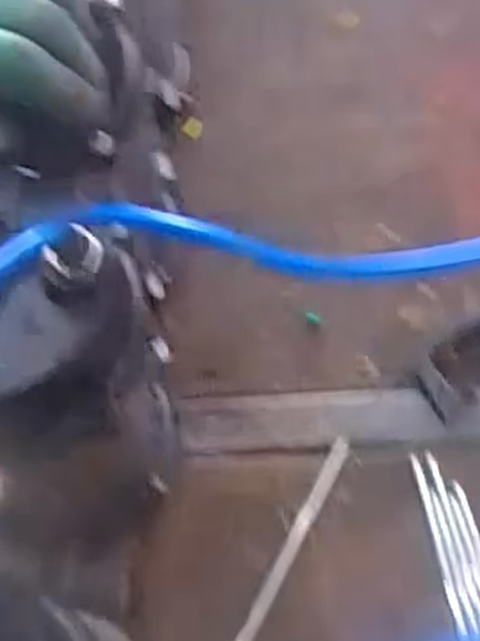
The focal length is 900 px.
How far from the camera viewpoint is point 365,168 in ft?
2.225

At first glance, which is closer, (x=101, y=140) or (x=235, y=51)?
(x=101, y=140)

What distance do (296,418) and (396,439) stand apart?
0.068 m

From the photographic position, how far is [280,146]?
0.691 meters

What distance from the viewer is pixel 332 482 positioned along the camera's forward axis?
591 mm

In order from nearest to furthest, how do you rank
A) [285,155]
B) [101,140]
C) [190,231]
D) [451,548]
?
[190,231] → [101,140] → [451,548] → [285,155]

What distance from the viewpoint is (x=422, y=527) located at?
57.0cm

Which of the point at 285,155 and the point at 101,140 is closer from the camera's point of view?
the point at 101,140

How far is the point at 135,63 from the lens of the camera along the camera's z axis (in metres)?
0.515

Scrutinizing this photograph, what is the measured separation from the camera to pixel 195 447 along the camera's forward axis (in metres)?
0.618

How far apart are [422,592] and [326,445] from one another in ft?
0.353

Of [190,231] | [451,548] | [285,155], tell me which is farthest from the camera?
[285,155]

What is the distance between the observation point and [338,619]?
1.854 feet

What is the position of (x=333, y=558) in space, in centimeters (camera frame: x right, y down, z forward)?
(6.0, 14.6, 57.7)

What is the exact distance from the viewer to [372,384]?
617mm

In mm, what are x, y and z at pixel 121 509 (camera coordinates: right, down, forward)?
(-74, 119, 605)

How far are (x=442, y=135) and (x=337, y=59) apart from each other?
0.123 metres

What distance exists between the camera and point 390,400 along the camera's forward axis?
61.1 centimetres

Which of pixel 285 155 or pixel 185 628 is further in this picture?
pixel 285 155

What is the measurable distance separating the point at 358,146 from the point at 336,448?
0.232 meters

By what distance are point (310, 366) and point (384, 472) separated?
8.9cm

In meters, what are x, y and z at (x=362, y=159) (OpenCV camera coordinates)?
(0.094, -0.124, 0.678)

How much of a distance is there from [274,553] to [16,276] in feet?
0.934
